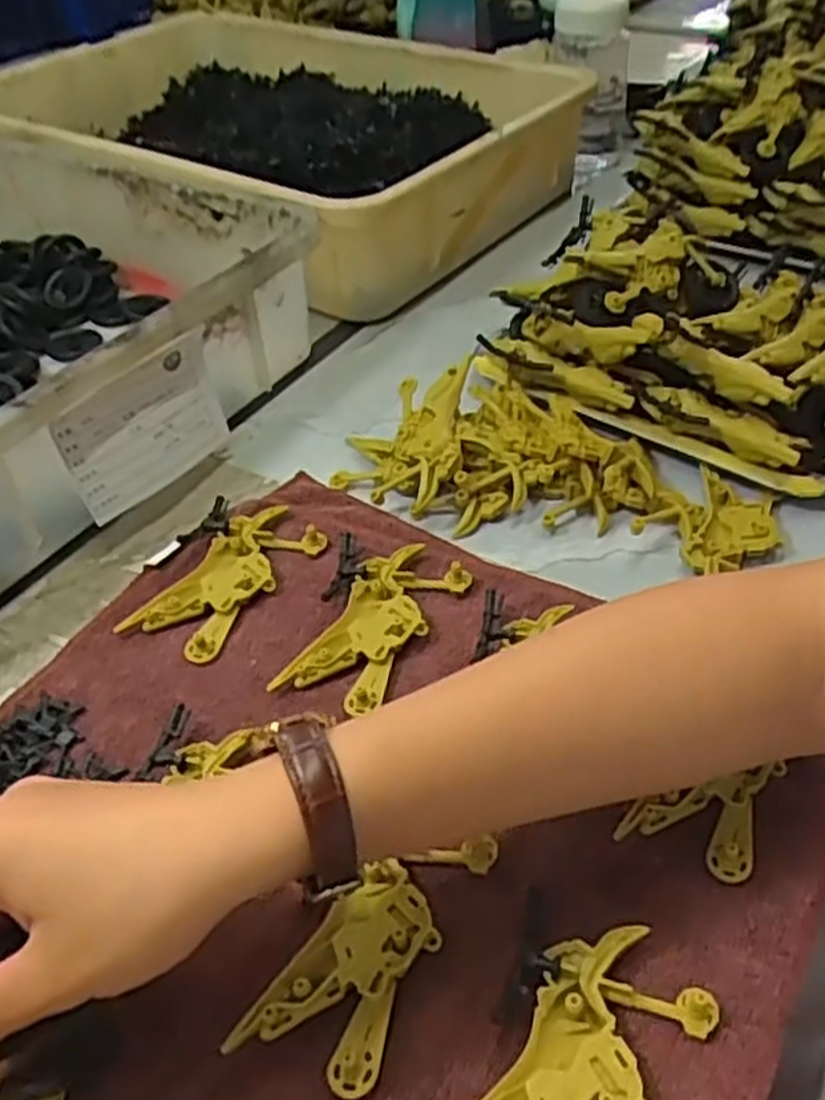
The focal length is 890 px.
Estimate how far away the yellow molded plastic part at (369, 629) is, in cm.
42.8
